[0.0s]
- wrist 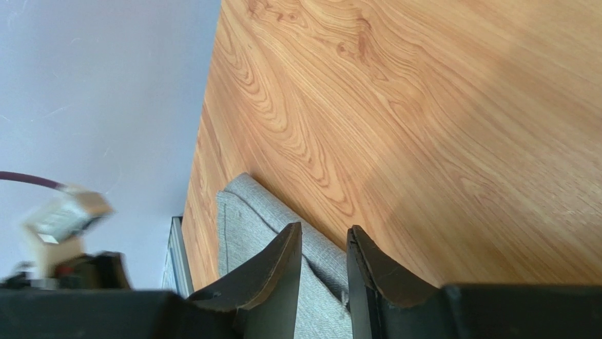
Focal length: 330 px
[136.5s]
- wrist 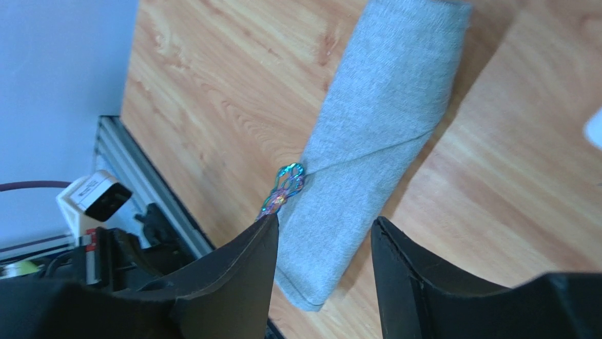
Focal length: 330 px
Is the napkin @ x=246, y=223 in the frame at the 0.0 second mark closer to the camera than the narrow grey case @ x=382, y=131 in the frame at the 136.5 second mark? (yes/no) No
